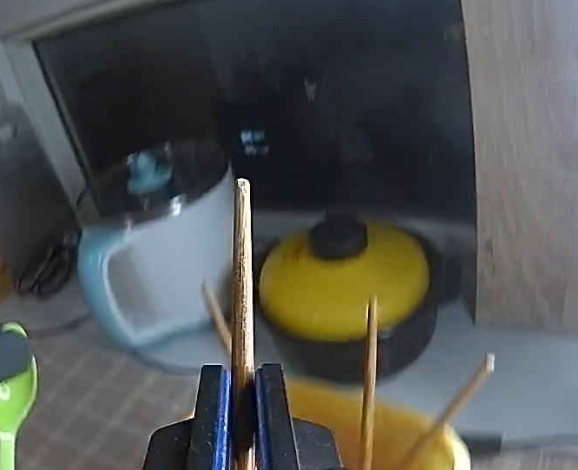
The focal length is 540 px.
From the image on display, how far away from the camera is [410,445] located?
24.1 cm

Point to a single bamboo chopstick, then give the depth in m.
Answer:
(243, 274), 0.147 m

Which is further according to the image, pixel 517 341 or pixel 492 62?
pixel 517 341

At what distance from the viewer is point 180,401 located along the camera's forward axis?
0.468m

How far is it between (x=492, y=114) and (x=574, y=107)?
65 mm

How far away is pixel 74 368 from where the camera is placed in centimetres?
53.2

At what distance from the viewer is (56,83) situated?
71.5cm

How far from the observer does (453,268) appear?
0.430 metres

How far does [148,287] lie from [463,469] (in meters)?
0.363

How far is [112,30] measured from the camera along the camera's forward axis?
618mm

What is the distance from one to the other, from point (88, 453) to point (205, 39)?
45.2 cm

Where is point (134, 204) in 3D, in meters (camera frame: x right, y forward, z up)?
(-0.146, 0.493, 0.029)

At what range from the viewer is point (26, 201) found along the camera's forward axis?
72.4 cm

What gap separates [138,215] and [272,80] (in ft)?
0.715

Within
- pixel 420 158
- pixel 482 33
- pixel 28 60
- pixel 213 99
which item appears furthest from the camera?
pixel 28 60

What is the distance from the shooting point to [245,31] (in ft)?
1.796

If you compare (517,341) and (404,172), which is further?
(404,172)

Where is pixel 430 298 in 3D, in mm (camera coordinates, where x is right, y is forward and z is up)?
(112, 412, -50)
